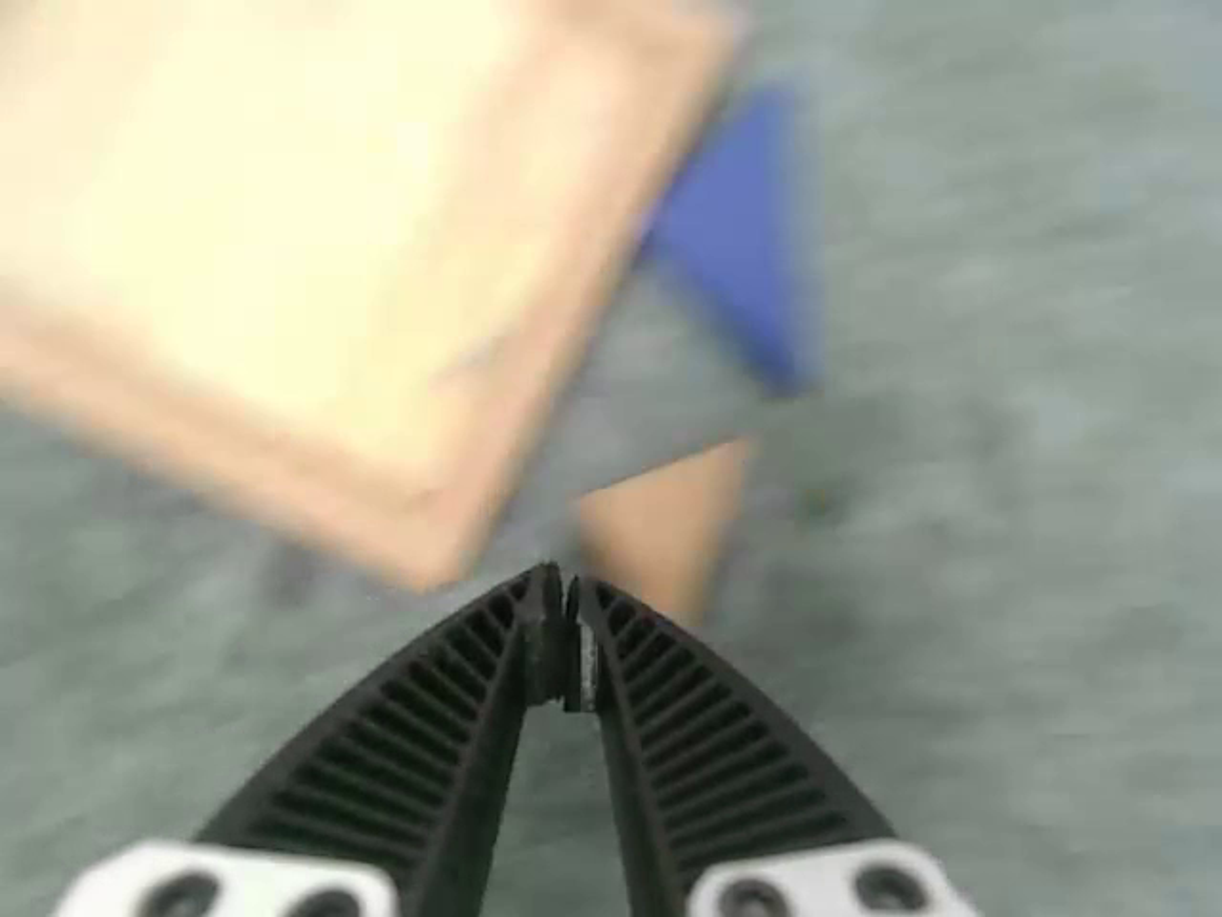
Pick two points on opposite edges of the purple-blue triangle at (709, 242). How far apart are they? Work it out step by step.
True size ≈ 3.0 cm
Endpoints: (644, 246), (789, 238)
Apparent size = sqrt((789 - 644)^2 + (246 - 238)^2) = 145 px
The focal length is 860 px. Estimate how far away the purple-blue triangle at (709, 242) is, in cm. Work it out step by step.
Depth = focal length * true size / apparent size = 860 * 3.0 / 145 = 17.8 cm
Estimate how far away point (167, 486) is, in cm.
13.7
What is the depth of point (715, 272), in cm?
16.9
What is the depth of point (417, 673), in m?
0.106
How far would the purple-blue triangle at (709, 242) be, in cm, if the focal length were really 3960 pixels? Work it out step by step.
Depth = focal length * true size / apparent size = 3960 * 3.0 / 145 = 81.9 cm
